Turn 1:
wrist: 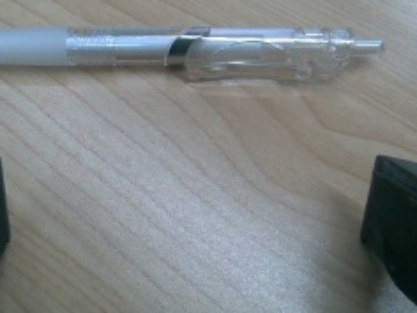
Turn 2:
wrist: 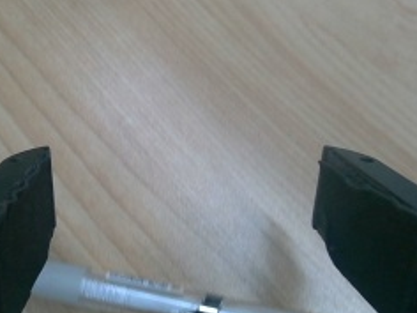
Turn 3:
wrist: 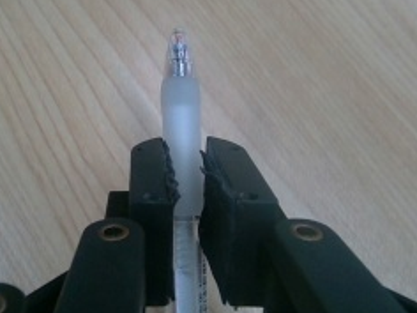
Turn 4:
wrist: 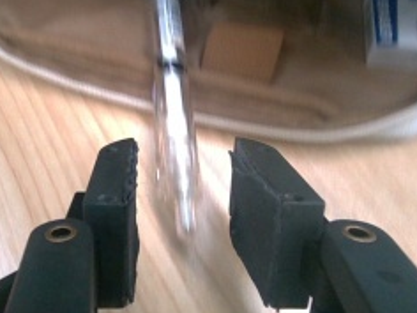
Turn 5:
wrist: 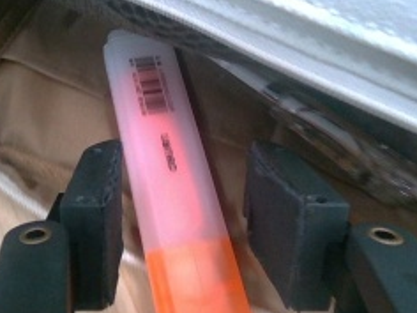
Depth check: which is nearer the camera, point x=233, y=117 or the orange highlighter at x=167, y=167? the orange highlighter at x=167, y=167
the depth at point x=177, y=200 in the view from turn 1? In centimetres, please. 10.3cm
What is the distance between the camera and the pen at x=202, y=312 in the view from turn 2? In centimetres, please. 11.3cm
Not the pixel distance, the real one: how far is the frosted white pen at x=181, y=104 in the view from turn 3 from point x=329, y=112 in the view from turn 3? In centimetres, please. 8.0cm
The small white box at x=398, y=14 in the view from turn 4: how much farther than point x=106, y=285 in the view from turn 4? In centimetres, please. 7.1cm
